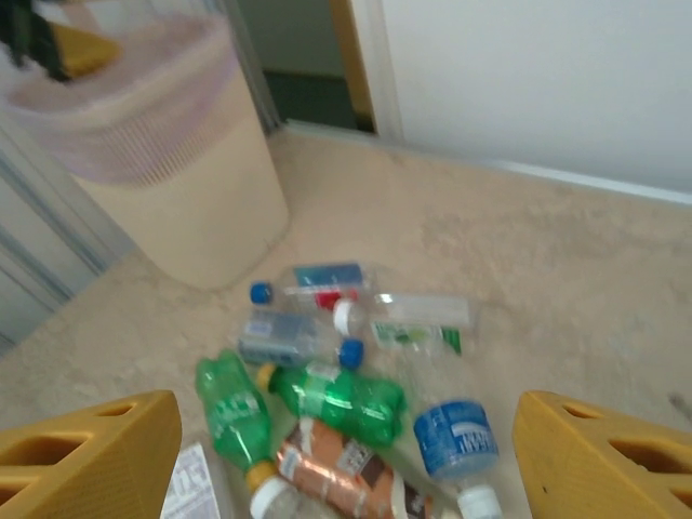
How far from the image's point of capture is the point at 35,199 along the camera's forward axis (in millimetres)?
677

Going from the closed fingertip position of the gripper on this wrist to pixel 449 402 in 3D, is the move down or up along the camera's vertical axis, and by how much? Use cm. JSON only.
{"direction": "down", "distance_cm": 9.4}

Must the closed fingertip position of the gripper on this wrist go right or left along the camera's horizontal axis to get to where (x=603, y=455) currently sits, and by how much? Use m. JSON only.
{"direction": "right", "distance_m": 0.039}

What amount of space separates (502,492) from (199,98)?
1.624 feet

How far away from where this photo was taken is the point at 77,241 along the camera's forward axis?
74.6cm

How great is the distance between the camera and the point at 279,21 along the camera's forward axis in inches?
107.64

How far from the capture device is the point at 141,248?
0.595 metres

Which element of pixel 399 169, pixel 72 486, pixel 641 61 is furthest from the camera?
pixel 399 169

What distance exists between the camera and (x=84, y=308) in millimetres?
676

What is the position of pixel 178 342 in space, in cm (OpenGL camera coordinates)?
(-22.4, -11.6, -57.8)

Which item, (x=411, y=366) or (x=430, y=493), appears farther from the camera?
(x=411, y=366)

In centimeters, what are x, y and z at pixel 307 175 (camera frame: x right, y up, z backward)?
(-6.6, 14.9, -78.4)

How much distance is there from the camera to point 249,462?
403 millimetres

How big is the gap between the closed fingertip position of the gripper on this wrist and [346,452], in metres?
0.308

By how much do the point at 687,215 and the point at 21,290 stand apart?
0.982 m

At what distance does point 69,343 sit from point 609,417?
0.724 m

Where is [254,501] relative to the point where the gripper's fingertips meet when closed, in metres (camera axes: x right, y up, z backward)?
(-0.078, -0.178, -0.274)

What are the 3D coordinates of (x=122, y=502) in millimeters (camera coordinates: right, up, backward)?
(-38, -42, -73)

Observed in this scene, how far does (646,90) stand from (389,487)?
578 mm

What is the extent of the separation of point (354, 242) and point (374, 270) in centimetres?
6.9

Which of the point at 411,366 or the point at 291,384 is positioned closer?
the point at 291,384

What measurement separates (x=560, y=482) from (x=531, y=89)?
688 mm

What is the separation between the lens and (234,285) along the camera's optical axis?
0.628 meters

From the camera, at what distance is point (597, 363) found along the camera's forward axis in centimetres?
42.4

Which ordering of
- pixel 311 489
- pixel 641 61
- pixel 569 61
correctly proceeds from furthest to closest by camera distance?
pixel 569 61 → pixel 641 61 → pixel 311 489

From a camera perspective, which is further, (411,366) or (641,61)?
(641,61)

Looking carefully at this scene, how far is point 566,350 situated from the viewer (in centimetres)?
44.1
